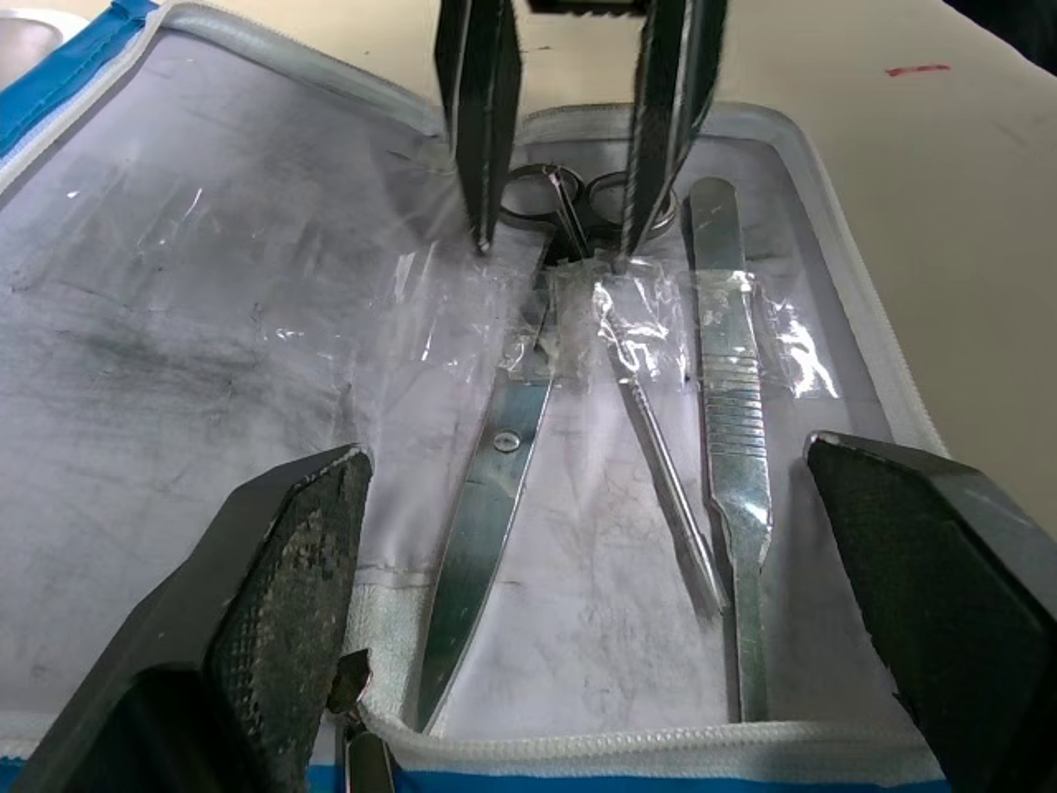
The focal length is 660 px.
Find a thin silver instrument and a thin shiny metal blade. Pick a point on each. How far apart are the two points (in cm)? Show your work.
Thin silver instrument: pixel (735, 446), depth ≈ 10.2 cm
Thin shiny metal blade: pixel (681, 53), depth ≈ 11.4 cm
Gap across the image ≈ 6.8 cm
Depth gap = 11.4 - 10.2 = 1.2 cm
Straight-line distance = sqrt(gap across the image^2 + depth gap^2) = sqrt(6.8^2 + 1.2^2) = 6.9 cm
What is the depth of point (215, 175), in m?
0.13
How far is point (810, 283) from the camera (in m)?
0.13
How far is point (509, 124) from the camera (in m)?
0.13
